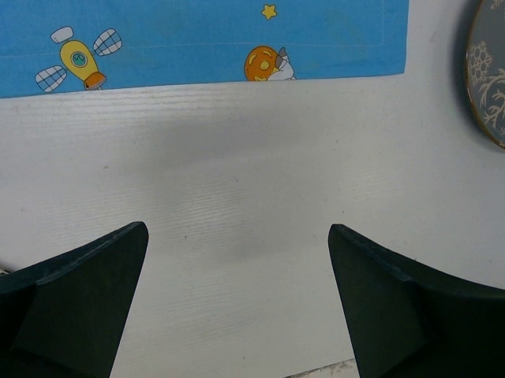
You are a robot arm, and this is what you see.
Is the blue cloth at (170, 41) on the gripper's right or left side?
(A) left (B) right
(A) left
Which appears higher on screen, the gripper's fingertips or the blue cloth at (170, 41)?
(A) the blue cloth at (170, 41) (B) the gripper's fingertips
(A) the blue cloth at (170, 41)
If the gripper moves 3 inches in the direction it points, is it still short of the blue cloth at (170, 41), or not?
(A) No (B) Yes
(B) Yes
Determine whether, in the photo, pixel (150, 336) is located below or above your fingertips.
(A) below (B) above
(A) below
